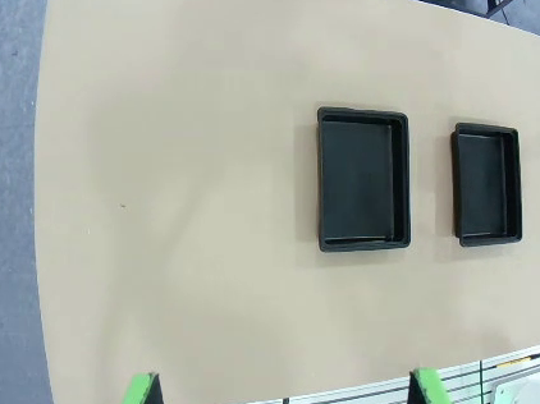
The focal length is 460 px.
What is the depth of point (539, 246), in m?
0.760
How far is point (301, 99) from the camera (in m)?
0.602
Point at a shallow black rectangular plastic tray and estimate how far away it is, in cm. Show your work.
Location: (364, 143)
Edges: (319, 179), (409, 178)
Span in pixels = √((409 - 319)² + (179 - 178)²) = 90 px
Physical span ≈ 12.9 cm
Depth = focal length · physical span / span in pixels = 460 · 12.9 / 90 = 65.9 cm
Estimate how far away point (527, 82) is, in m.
0.729
